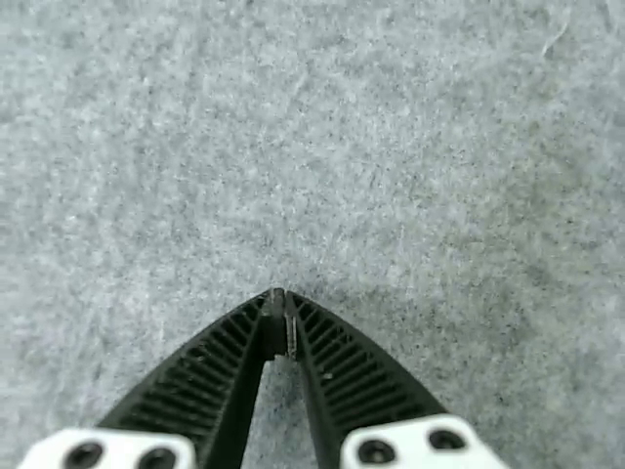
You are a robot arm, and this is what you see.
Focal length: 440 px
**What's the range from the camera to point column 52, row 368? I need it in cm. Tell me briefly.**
13.6 cm from the camera.

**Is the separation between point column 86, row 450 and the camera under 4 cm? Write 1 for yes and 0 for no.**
0

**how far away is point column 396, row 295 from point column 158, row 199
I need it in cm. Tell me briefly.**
Around 8.2 cm.

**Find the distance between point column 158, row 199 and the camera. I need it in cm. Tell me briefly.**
About 14.5 cm from the camera.

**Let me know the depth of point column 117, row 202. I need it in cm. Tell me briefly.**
I'd estimate 14.5 cm.

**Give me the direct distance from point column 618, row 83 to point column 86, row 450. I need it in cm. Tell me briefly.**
Around 17.8 cm, point to point.

